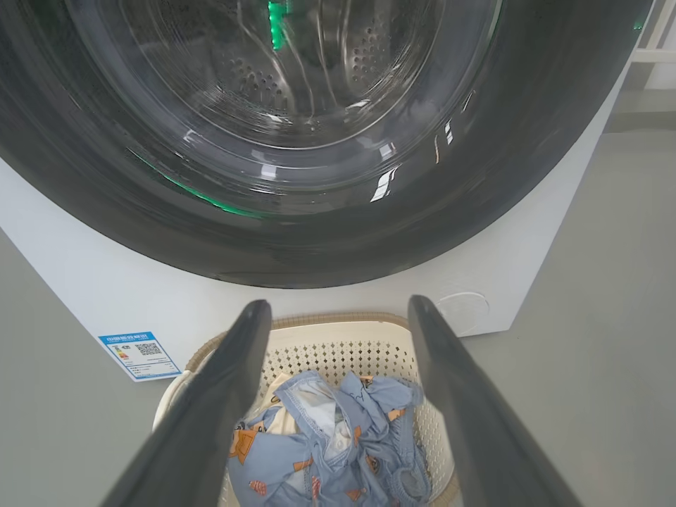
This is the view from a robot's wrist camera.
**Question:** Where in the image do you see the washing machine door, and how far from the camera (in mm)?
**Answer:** (294, 140), 336 mm

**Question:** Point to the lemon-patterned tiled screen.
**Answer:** No lemon-patterned tiled screen visible

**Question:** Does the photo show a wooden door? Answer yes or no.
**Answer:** No

